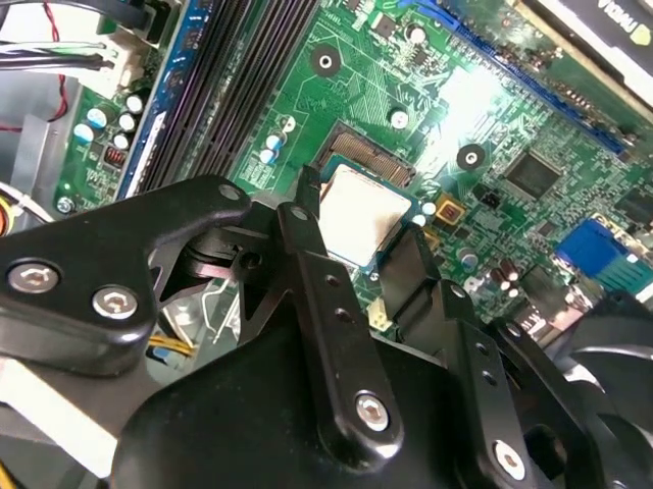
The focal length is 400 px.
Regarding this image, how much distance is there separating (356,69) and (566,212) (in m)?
0.120

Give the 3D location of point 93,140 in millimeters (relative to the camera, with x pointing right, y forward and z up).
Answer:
(-100, 172, 44)

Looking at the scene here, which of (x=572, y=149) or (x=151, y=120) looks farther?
(x=572, y=149)

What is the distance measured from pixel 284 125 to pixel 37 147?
117 mm

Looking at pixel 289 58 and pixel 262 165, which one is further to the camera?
pixel 262 165

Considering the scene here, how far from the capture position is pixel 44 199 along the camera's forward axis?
0.195 m

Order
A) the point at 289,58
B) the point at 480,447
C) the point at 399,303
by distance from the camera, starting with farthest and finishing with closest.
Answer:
1. the point at 289,58
2. the point at 399,303
3. the point at 480,447

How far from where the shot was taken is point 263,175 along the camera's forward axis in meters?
0.185

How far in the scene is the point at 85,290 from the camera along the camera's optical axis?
6.3 cm

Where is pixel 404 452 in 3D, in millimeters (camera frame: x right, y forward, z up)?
(13, 67, -35)

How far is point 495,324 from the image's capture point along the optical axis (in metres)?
0.120

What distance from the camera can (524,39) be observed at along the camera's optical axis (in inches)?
4.16

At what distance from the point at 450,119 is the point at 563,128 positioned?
0.049 meters

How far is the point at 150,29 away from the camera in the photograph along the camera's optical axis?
0.136 metres

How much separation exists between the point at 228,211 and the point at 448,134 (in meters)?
0.113

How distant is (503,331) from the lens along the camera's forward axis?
0.119 m

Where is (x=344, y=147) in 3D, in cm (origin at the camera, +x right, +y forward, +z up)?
(0.8, 17.5, 4.1)

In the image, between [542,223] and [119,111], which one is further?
[542,223]

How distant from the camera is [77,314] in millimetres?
59

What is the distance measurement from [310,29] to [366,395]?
14.0 centimetres

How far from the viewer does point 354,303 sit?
8.6 cm

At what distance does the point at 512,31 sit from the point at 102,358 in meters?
0.121

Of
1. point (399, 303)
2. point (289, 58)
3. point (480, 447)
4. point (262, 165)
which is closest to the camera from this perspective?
point (480, 447)
